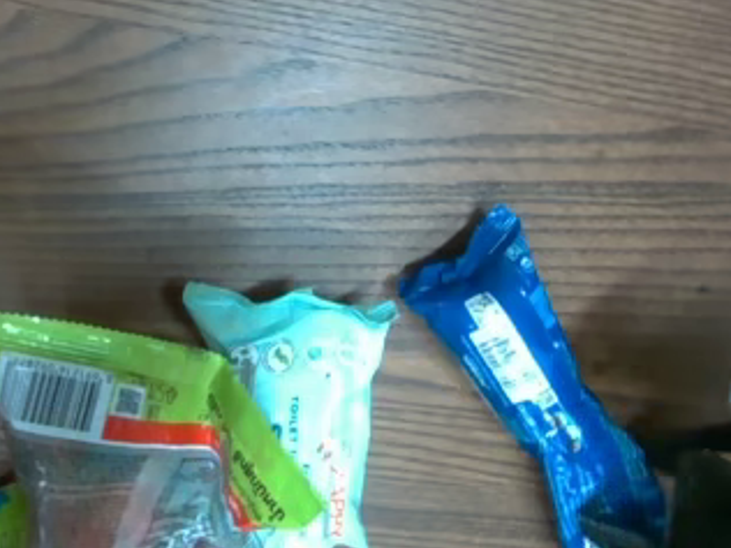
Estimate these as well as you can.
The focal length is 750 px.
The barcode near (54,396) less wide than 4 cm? yes
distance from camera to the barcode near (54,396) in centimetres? Estimated at 24.5 cm.
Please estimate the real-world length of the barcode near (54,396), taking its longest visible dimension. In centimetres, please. I'd put the barcode near (54,396) at 3.3 cm.
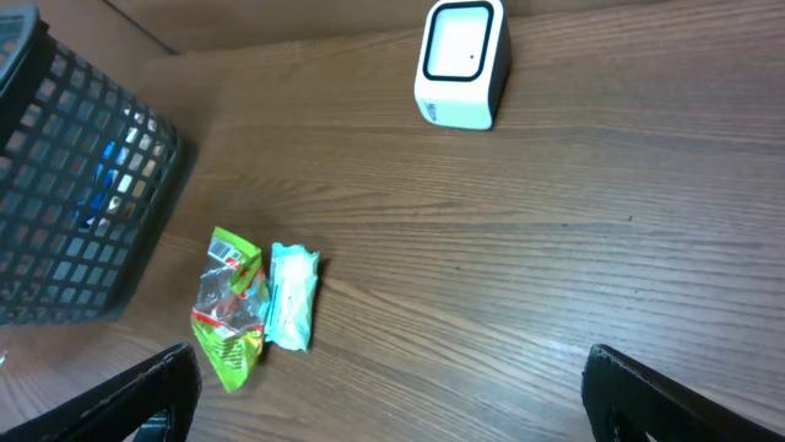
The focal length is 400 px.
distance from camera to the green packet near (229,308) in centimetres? Estimated at 47.9 cm.
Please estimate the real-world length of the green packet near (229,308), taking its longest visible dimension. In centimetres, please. I'd put the green packet near (229,308) at 17.0 cm.
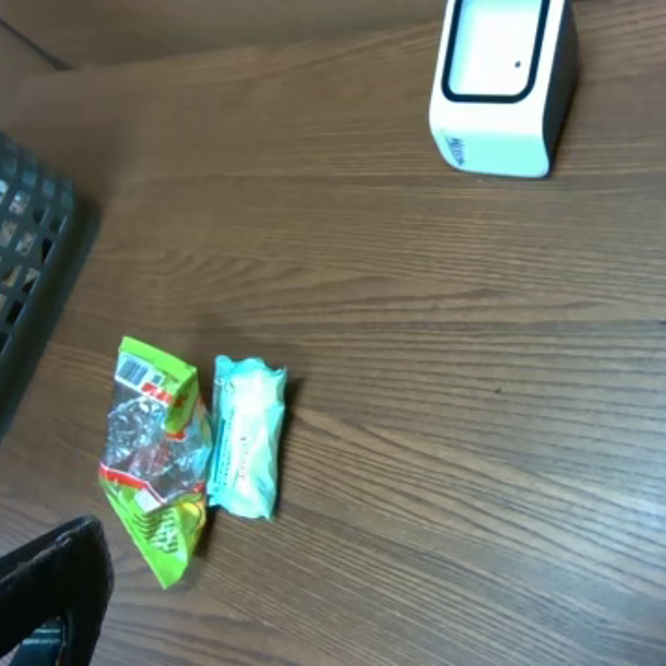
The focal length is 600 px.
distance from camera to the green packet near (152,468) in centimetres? Estimated at 46.9 cm.
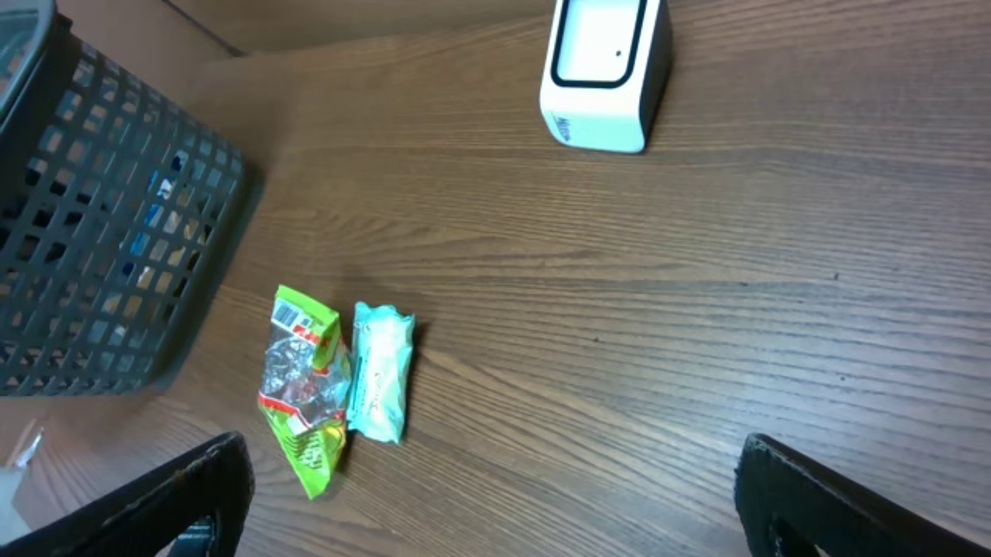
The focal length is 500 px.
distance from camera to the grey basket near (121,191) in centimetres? Estimated at 54.4 cm.
